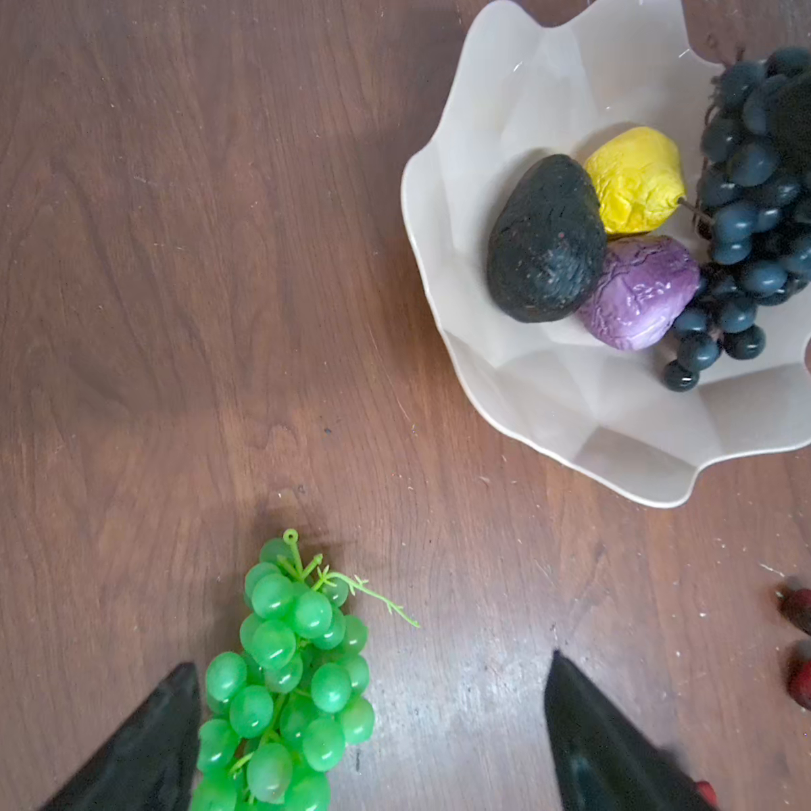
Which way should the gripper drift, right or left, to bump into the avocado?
right

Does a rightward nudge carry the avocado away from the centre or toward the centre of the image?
away from the centre

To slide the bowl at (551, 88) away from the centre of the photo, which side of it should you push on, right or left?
left

